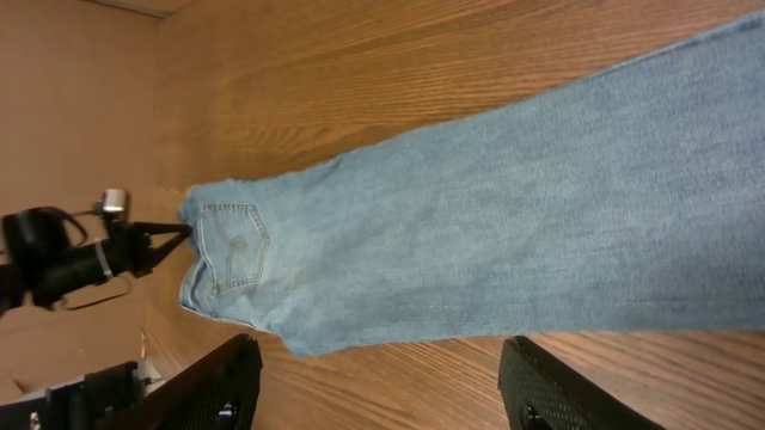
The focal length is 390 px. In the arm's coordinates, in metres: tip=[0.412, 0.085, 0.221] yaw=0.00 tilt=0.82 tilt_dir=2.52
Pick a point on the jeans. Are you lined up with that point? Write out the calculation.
Jeans: pixel (556, 214)
Where the gripper would land if lowered vertically: (600, 267)
Gap right in the image ≈ -0.029 m
Gap up in the image ≈ 0.037 m
Image right, in the arm's axes = (cos(yaw), sin(yaw)) = (cos(0.00), sin(0.00)) = (1.000, 0.000)
Image up, in the arm's axes = (-sin(yaw), cos(yaw)) = (0.000, 1.000)
Move = gap right · image right + gap up · image up = -0.029 · (1.000, 0.000) + 0.037 · (0.000, 1.000) = (-0.029, 0.037) m
New position = tip + move = (0.412, 0.085) + (-0.029, 0.037) = (0.383, 0.122) m
Length of the move = √((-0.029)² + 0.037²) = 0.047 m
Lined up (within 0.02 m)? 0.047 ≥ 0.02, so no
